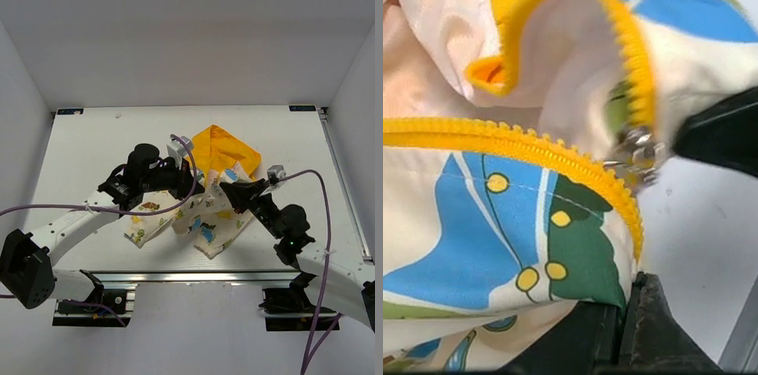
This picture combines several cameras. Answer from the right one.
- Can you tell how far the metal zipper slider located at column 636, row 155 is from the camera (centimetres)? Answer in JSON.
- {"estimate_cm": 14.7}
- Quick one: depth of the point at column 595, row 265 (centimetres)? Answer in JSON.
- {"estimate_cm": 11.4}
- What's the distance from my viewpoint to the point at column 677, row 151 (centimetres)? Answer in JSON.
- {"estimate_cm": 15.6}
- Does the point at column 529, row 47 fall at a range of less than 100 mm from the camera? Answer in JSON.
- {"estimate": false}
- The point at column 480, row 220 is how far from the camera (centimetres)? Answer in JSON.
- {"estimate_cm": 12.5}
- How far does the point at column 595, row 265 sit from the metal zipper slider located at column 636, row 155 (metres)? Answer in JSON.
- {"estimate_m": 0.044}
